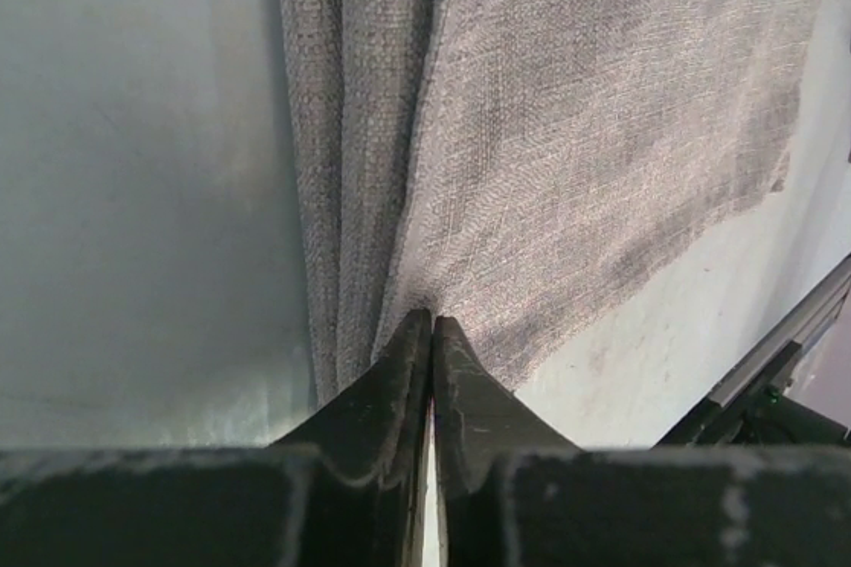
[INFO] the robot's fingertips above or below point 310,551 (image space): above
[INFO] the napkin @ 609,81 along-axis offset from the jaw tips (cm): 6.0
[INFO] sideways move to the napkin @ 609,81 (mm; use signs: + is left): -47
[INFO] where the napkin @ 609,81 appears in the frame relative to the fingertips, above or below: above
